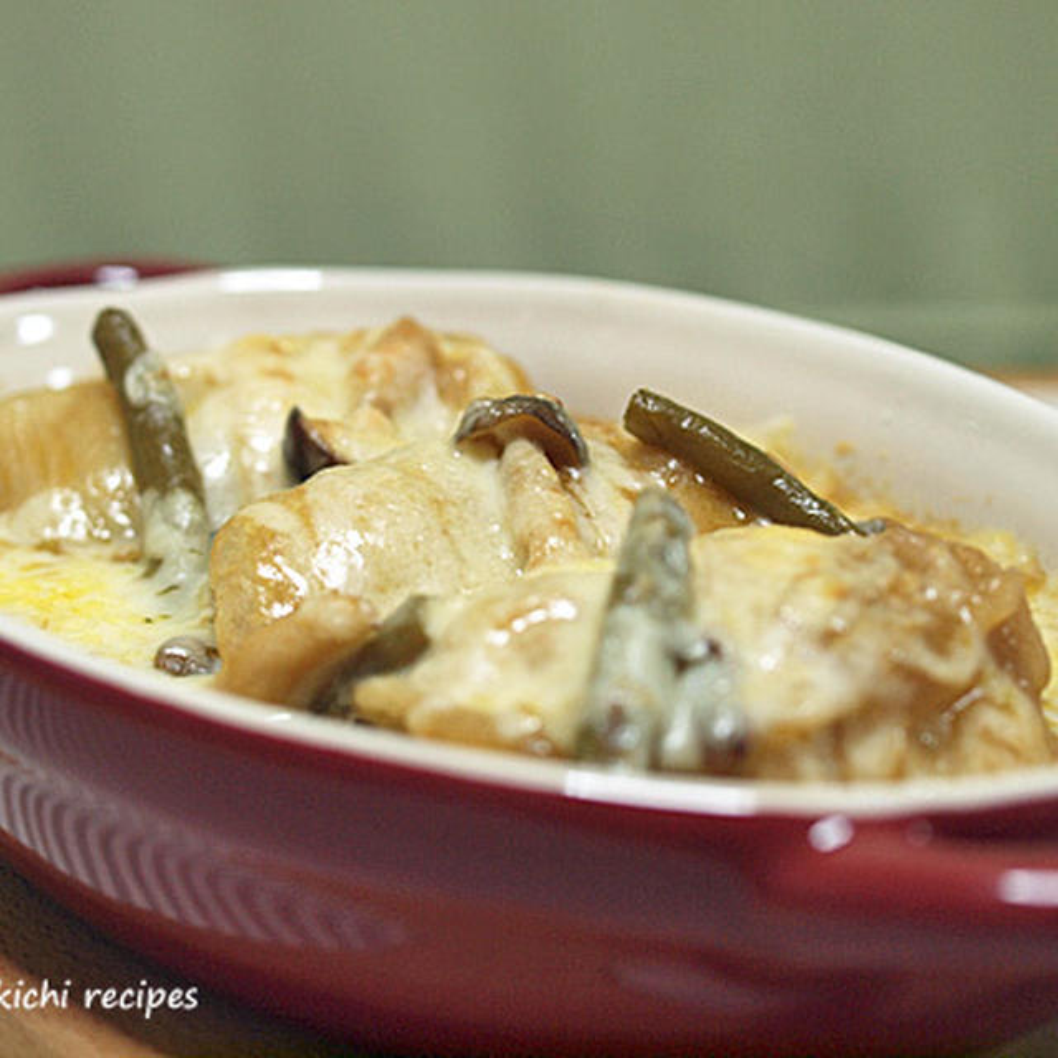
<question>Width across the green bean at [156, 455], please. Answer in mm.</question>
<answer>9mm or so.</answer>
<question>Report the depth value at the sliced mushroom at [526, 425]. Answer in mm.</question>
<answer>Somewhere near 367mm.</answer>
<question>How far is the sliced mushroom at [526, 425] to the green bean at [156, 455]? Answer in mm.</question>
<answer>It comes to 62mm.</answer>
